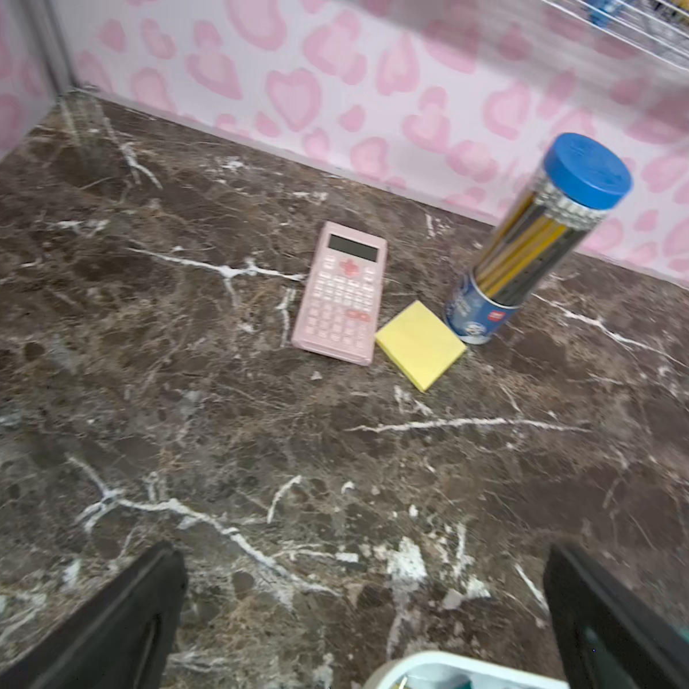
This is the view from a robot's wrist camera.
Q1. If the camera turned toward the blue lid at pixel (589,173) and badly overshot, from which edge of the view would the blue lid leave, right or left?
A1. Left

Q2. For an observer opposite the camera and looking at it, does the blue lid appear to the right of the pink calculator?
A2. No

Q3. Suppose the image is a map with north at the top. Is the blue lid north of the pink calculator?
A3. Yes

